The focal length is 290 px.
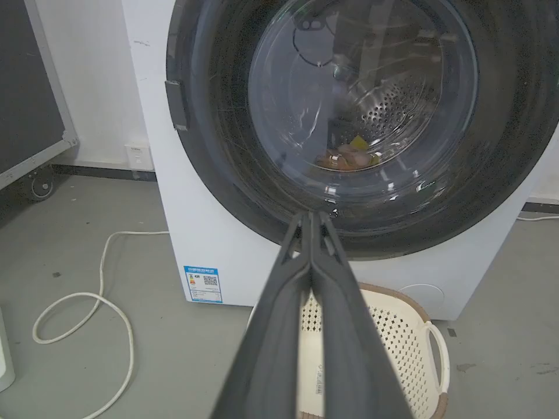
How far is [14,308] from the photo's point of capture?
0.70 meters

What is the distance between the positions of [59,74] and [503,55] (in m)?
1.24

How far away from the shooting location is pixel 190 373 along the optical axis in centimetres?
56.6

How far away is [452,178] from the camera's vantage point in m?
0.38

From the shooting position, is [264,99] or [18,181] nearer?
[264,99]

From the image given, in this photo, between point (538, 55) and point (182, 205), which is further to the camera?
point (182, 205)

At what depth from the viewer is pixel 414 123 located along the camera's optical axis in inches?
16.21

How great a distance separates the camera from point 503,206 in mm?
425

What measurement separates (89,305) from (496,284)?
1.04 meters

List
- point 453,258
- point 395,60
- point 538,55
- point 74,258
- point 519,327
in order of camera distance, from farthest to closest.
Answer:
point 74,258 > point 519,327 > point 453,258 > point 395,60 > point 538,55

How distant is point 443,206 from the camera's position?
1.304 feet

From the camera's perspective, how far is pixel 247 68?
1.252 feet

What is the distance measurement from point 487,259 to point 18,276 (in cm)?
109.7

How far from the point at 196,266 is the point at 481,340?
25.57 inches

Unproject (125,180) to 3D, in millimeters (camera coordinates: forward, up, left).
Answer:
(1195, 116, 604)

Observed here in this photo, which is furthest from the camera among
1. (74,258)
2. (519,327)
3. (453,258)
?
(74,258)

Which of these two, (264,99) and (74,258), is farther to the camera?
(74,258)

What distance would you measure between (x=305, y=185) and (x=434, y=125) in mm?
223

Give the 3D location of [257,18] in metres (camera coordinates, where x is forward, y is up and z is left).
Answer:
(0.339, 0.231, 0.027)

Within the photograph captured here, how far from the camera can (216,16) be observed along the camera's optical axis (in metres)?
0.33

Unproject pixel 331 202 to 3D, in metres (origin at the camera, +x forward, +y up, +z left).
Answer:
(0.461, 0.011, -0.085)

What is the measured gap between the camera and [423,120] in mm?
406

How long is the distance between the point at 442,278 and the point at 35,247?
107.4 centimetres
